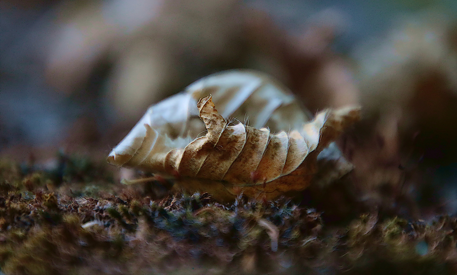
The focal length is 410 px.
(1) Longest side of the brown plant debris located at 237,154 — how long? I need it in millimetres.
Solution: 60 millimetres
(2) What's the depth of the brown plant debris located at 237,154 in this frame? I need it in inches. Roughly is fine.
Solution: 4 inches
